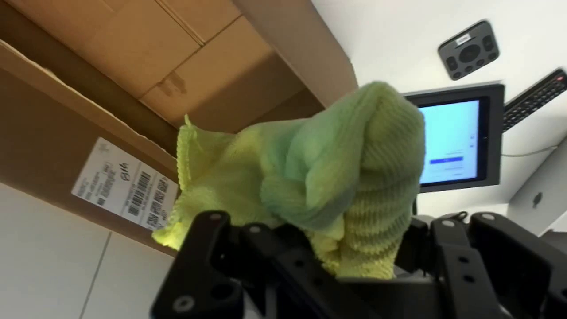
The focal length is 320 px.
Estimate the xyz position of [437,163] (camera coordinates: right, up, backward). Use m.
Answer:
(0.326, -0.005, -0.694)

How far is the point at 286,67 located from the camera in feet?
1.918

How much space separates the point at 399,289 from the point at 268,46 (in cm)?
52.4

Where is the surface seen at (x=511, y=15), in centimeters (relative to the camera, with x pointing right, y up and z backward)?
(36.0, 23.1, -51.7)

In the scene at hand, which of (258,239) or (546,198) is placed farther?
(546,198)

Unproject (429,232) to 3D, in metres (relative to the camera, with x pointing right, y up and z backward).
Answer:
(0.054, -0.027, -0.123)

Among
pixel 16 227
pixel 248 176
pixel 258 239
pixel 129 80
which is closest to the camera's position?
pixel 258 239

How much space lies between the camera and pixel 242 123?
69.1 cm

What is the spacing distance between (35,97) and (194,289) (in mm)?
523

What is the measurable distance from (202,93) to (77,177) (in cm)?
26.4

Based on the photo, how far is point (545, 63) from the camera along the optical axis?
1.914 feet

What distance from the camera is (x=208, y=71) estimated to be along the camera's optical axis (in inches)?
23.69

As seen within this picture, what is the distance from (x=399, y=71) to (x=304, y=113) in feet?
0.615

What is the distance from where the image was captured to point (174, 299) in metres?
0.085

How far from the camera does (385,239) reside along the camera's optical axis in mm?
121

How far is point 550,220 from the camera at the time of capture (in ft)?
2.051

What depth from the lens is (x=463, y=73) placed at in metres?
0.577

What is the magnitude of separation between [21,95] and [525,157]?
37.12 inches

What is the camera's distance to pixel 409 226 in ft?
0.419

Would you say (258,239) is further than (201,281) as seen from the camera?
Yes

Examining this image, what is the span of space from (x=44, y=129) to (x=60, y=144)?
0.028 meters

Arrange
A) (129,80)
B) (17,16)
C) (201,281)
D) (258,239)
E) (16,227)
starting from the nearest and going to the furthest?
(201,281), (258,239), (16,227), (17,16), (129,80)

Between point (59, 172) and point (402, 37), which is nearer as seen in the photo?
point (59, 172)
